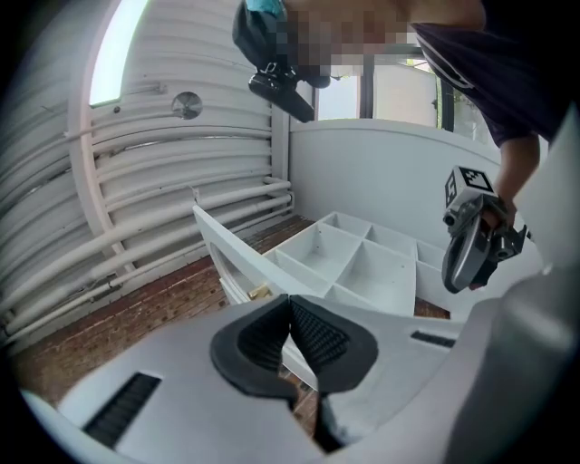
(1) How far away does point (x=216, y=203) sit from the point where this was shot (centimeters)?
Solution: Its depth is about 93.7 centimeters.
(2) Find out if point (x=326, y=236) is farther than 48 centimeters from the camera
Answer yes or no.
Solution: yes
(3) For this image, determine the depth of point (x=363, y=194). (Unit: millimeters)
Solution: I'd say 1181 millimeters.
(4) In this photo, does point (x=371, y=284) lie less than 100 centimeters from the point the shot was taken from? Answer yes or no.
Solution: yes
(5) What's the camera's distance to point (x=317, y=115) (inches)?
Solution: 56.8 inches or so.
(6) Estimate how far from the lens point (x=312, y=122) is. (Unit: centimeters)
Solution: Estimated at 123.1 centimeters.
